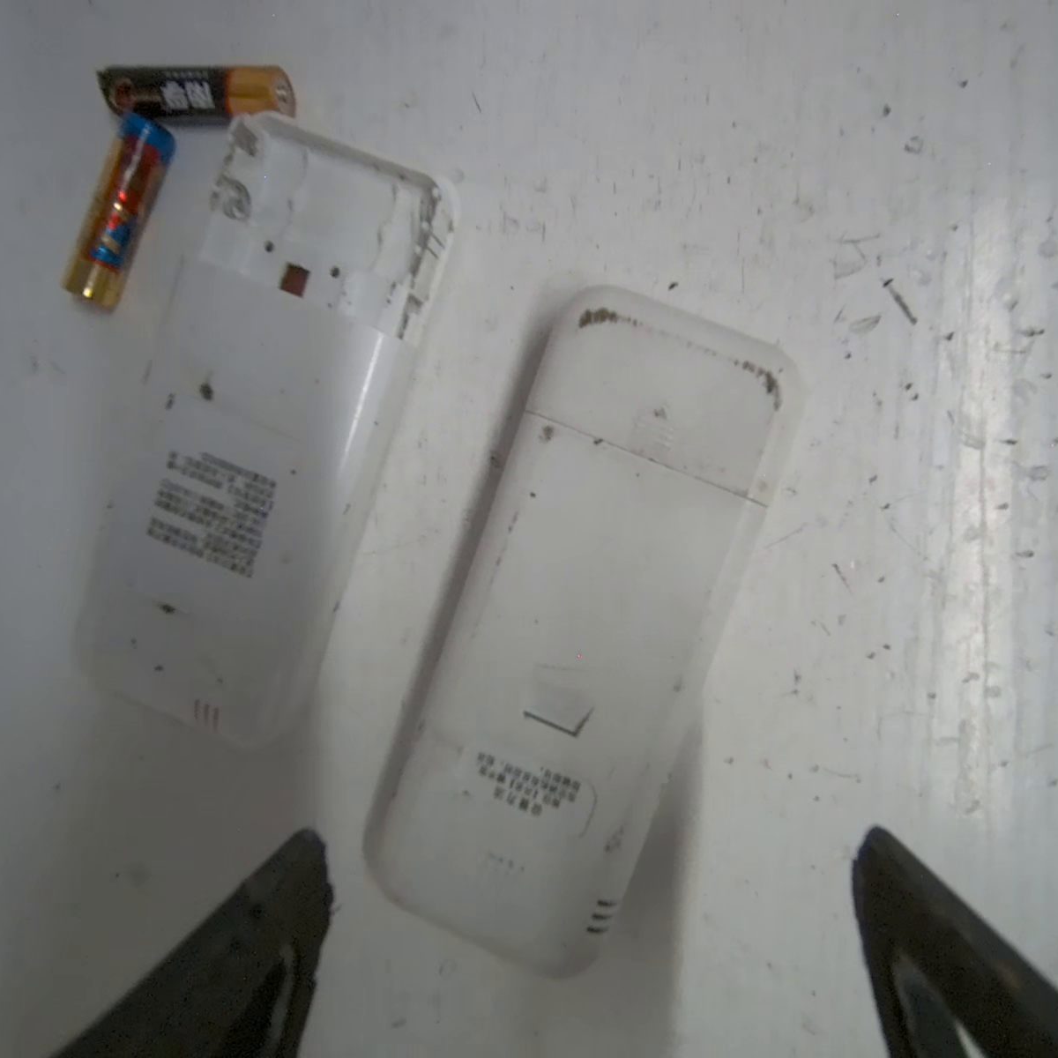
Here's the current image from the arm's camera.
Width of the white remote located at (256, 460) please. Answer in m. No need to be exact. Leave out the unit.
0.05

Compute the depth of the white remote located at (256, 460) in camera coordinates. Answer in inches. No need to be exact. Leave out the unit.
5

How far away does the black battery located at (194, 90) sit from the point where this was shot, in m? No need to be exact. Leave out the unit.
0.14

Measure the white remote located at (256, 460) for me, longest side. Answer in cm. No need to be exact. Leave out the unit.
12

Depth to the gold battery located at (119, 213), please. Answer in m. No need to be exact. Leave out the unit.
0.14

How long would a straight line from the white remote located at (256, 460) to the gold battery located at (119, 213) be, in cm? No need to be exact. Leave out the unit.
7

